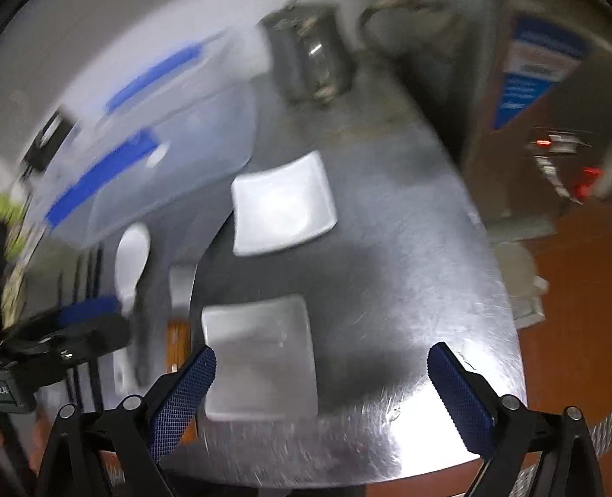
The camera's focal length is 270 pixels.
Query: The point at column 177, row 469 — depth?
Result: 7.6 inches
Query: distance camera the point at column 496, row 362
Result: 6.7 inches
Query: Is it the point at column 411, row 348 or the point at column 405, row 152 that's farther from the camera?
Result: the point at column 405, row 152
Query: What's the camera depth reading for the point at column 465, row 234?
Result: 8.9 inches
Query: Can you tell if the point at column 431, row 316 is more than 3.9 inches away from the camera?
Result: yes
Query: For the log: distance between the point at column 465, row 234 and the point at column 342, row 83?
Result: 9.8 inches
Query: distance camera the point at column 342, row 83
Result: 12.1 inches
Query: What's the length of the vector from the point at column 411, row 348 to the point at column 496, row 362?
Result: 3.3 inches
